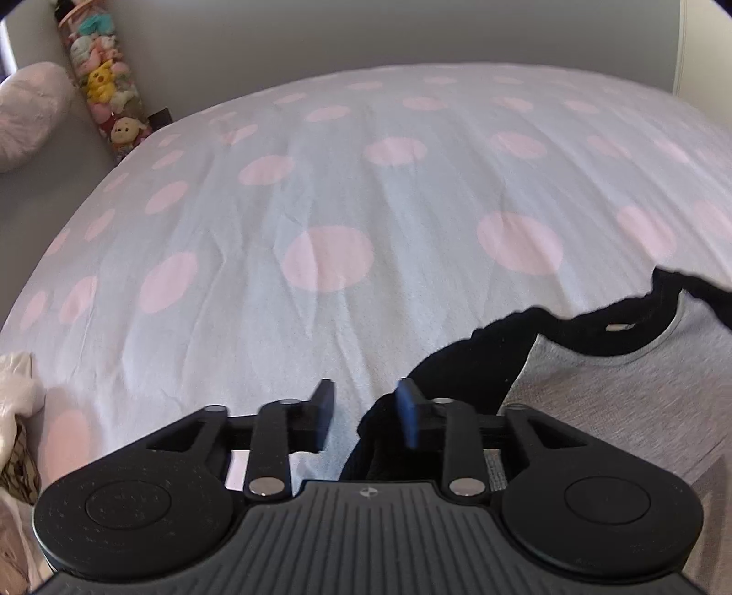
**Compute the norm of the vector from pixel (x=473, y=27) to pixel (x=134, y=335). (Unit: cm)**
roughly 162.5 cm

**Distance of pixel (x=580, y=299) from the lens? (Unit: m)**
Maybe 0.198 m.

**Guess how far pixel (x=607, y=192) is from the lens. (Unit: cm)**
The camera is 27.0 cm from pixel (x=607, y=192).

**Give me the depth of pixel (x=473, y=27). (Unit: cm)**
106.5 cm.

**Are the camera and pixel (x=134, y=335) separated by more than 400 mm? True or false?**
False

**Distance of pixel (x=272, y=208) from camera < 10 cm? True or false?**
False

